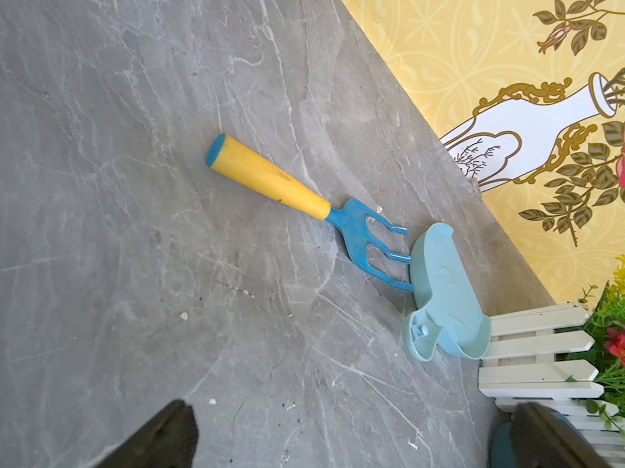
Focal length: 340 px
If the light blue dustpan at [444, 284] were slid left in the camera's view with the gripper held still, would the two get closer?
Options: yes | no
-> yes
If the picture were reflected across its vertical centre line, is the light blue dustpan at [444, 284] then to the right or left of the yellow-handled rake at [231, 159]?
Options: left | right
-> left
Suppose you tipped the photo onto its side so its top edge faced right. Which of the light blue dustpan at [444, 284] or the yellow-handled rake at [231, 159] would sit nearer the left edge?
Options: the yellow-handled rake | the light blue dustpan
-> the light blue dustpan
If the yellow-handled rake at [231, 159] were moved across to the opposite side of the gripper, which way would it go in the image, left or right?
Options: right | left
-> right
